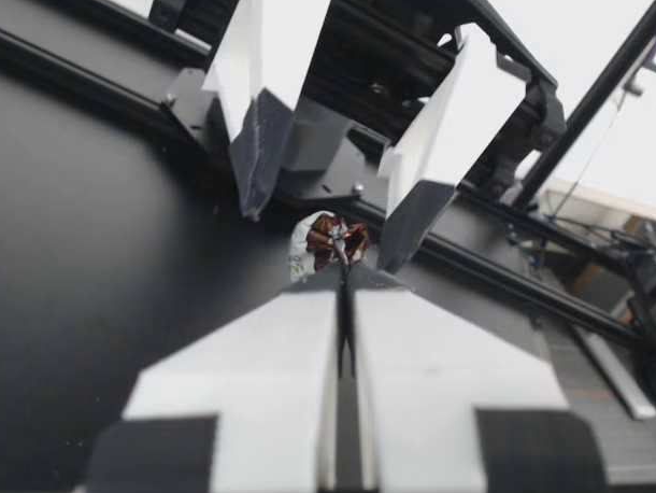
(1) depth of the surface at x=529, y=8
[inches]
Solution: It's roughly 28.3 in from the lens.
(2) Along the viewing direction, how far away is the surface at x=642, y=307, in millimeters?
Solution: The depth is 739 mm.
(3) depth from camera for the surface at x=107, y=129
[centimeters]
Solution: The camera is 57.6 cm from the surface at x=107, y=129.
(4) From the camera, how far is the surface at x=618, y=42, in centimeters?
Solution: I'd say 72.5 cm.
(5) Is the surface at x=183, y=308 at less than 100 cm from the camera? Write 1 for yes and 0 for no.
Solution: 1
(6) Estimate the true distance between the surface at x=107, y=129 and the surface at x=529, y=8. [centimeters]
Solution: 44.9 cm
